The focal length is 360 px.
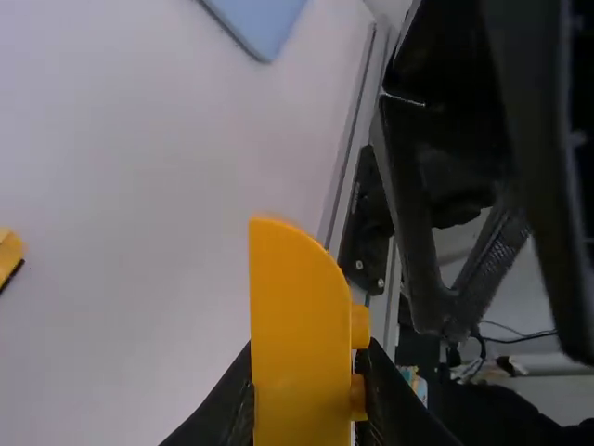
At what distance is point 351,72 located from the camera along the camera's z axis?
640mm

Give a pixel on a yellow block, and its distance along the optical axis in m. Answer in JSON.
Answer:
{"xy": [297, 325], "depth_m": 0.067}

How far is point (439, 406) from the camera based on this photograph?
556mm

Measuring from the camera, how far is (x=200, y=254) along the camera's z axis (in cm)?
31.4

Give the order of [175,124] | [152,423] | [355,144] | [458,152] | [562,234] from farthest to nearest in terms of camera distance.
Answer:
[355,144] → [175,124] → [152,423] → [458,152] → [562,234]

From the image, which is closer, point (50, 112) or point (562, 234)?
point (562, 234)

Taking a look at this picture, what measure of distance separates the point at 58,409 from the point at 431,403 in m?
0.488

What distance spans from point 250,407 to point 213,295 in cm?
25.4

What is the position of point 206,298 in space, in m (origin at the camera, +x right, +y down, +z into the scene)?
(-0.083, 0.061, 0.306)

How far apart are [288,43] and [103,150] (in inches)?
13.30

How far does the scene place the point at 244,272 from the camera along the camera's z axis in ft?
1.129

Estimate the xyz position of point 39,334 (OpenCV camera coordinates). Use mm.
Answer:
(-161, 65, 217)

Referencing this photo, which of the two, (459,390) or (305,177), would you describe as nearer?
(305,177)

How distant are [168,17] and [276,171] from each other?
190 mm

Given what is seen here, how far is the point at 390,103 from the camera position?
4.75 inches

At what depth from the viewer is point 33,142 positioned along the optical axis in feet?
0.800

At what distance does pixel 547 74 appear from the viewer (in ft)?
0.157

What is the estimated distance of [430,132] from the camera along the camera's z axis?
12.0 cm
